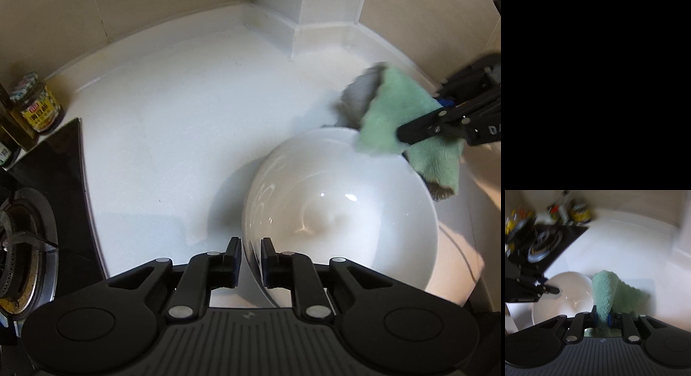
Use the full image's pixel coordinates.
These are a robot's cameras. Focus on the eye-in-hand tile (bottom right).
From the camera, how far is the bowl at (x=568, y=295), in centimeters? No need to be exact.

25 centimeters

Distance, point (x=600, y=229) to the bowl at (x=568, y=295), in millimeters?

302 millimeters

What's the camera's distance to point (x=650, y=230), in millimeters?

337 millimeters

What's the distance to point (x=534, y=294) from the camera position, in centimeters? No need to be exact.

18 centimeters

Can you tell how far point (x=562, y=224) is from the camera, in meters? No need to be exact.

0.50 meters

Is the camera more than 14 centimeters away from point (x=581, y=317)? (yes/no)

no

